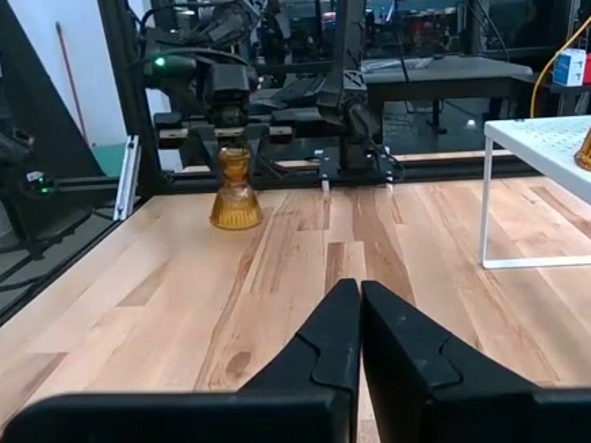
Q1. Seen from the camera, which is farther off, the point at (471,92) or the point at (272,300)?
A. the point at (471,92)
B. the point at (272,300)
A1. A.

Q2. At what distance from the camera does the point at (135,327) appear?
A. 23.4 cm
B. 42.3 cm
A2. B.

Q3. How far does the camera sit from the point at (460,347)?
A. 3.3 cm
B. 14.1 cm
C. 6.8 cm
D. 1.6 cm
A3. C.

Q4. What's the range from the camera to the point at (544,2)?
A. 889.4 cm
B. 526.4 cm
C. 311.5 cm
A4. C.

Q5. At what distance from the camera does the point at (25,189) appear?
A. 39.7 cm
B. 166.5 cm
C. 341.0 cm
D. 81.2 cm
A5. D.

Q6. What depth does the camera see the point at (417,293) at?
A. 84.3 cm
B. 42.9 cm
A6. B.

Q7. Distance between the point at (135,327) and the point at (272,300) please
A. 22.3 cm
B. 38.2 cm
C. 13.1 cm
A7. C.

